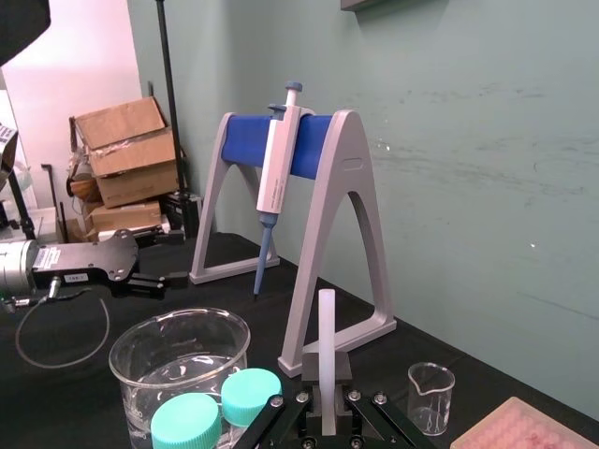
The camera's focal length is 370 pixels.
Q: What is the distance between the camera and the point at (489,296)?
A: 0.670 m.
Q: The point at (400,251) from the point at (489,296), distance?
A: 0.210 m.
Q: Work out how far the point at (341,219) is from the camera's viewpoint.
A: 0.955 m.
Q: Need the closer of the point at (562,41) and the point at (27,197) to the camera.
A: The point at (562,41).
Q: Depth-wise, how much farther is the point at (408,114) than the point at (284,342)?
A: 0.336 m.
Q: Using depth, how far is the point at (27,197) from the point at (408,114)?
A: 1.359 m.
